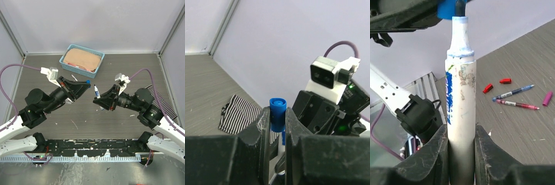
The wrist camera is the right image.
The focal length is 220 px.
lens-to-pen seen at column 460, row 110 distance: 105 millimetres.
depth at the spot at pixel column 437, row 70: 849 millimetres.
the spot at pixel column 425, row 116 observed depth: 507 millimetres.
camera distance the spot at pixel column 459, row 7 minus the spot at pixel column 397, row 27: -66 millimetres.
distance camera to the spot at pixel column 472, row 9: 734 millimetres.
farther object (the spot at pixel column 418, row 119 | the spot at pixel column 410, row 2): The spot at pixel column 418, row 119.
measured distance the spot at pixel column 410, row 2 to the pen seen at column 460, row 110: 68 millimetres.
